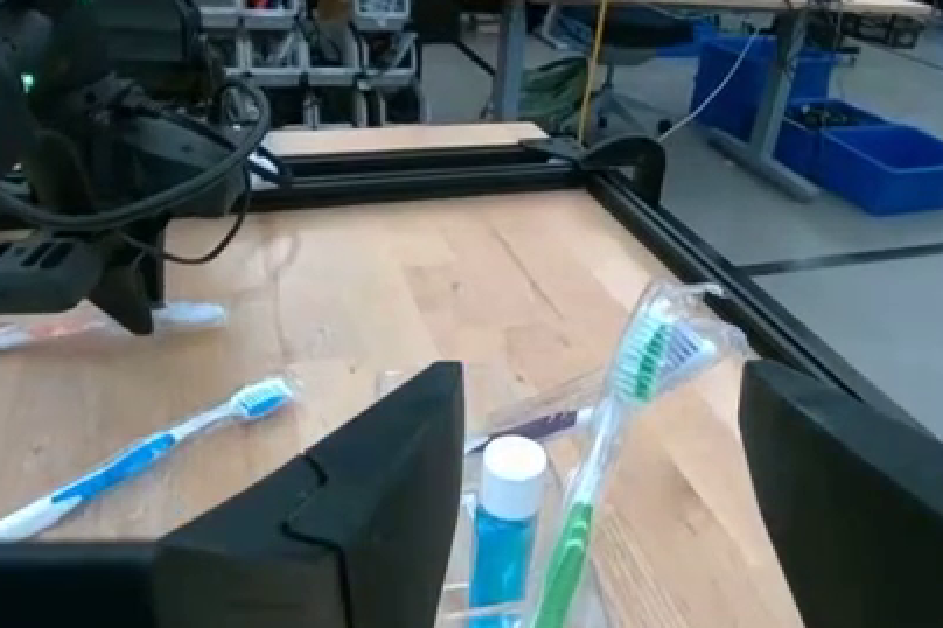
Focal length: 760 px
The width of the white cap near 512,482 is 2 cm.
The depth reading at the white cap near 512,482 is 26 cm.
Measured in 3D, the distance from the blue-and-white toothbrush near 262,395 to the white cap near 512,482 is 20 cm.
